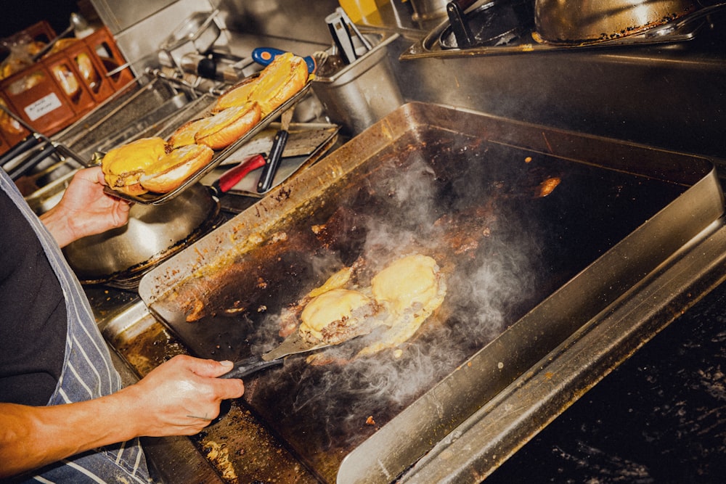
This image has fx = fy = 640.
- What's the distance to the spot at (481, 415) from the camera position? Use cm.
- about 73.2 cm
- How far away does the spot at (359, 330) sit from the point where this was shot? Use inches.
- about 34.0 in
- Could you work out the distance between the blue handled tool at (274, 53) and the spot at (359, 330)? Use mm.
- about 756 mm
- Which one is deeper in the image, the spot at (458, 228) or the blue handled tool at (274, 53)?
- the blue handled tool at (274, 53)
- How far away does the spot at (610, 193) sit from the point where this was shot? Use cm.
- about 88.0 cm
